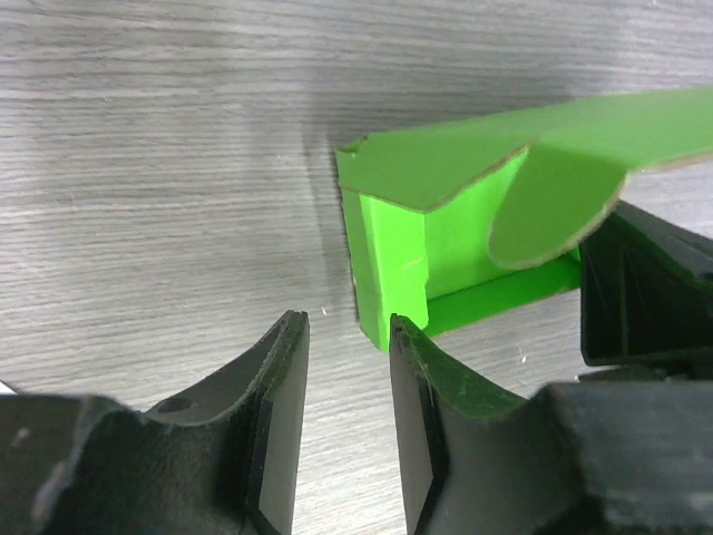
Query: Is it the surface at (269, 441) or the surface at (445, 60) that's closer to the camera?
Result: surface at (269, 441)
Query: depth of the surface at (671, 178)
[metres] Digits only.
Result: 0.25
Query: What's nearer the camera in this picture, the surface at (409, 472) or the surface at (377, 420)?
Result: surface at (409, 472)
